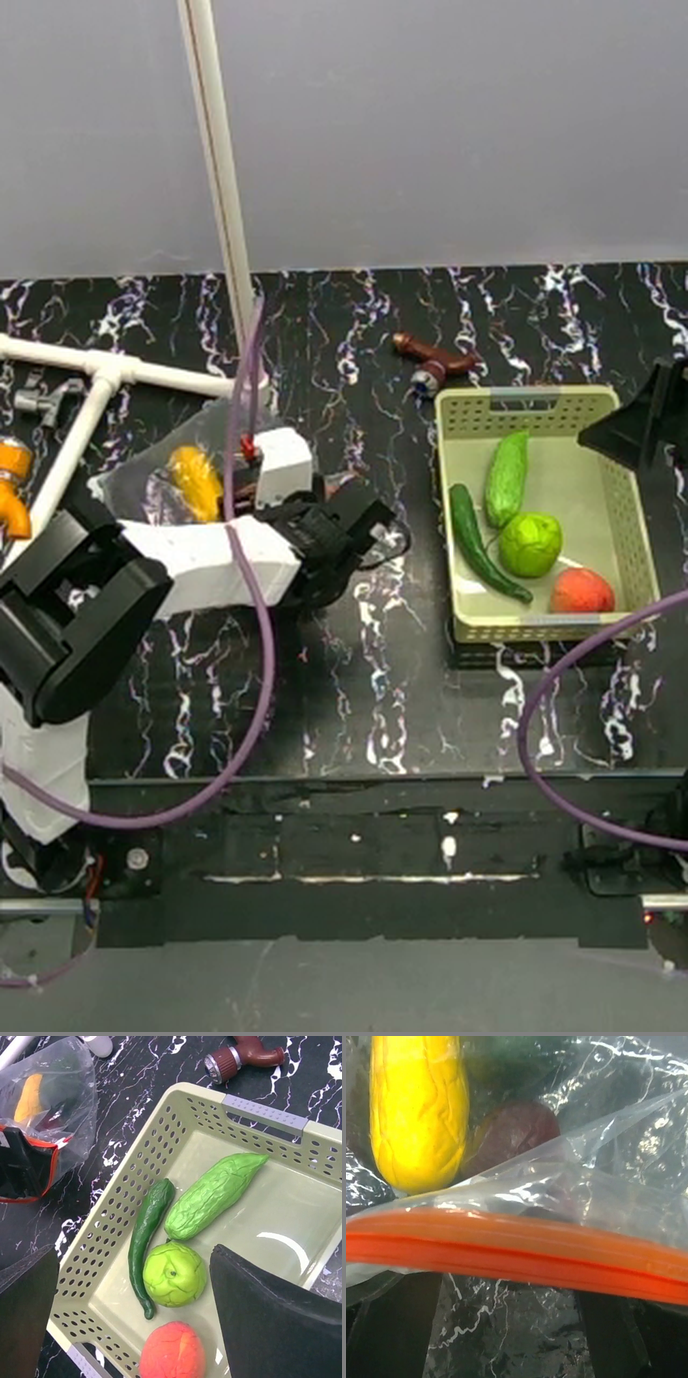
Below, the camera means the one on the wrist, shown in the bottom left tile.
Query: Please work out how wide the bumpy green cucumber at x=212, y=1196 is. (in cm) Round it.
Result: The width of the bumpy green cucumber at x=212, y=1196 is 4 centimetres.
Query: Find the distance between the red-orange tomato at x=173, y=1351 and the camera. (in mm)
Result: Seen from the camera, the red-orange tomato at x=173, y=1351 lies at a depth of 282 millimetres.
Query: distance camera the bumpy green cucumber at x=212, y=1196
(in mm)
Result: The bumpy green cucumber at x=212, y=1196 is at a depth of 319 millimetres.
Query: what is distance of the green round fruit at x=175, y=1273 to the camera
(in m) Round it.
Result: From where the picture was taken, the green round fruit at x=175, y=1273 is about 0.29 metres away.
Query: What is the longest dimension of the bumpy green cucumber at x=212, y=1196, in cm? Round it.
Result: The overall length of the bumpy green cucumber at x=212, y=1196 works out to 13 centimetres.
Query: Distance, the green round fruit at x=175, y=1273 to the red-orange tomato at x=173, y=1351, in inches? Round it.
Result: A straight line from the green round fruit at x=175, y=1273 to the red-orange tomato at x=173, y=1351 would be 3 inches long.
